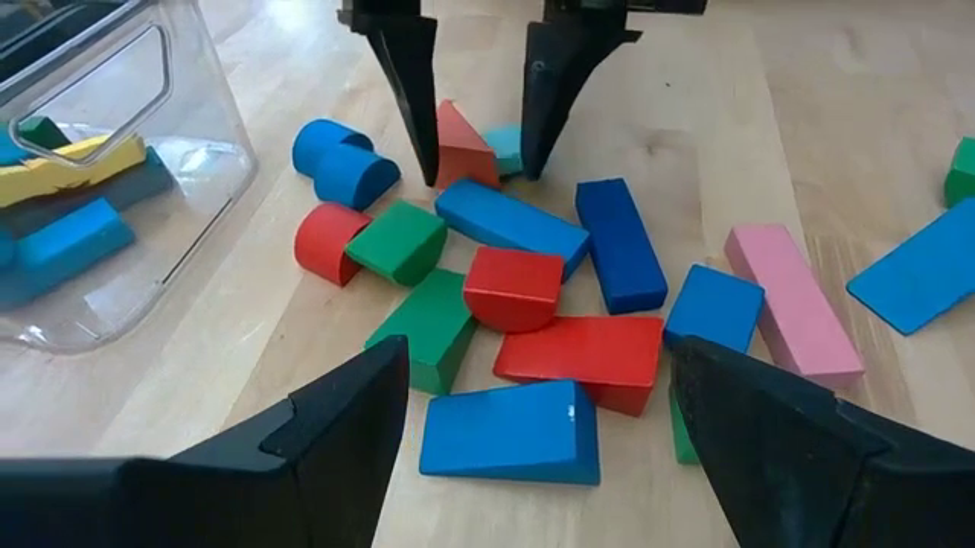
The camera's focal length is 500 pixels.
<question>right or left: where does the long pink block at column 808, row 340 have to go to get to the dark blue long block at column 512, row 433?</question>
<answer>left</answer>
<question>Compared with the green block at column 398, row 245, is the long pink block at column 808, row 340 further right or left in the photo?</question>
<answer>right</answer>
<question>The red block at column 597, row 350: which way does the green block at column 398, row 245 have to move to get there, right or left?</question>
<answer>right</answer>
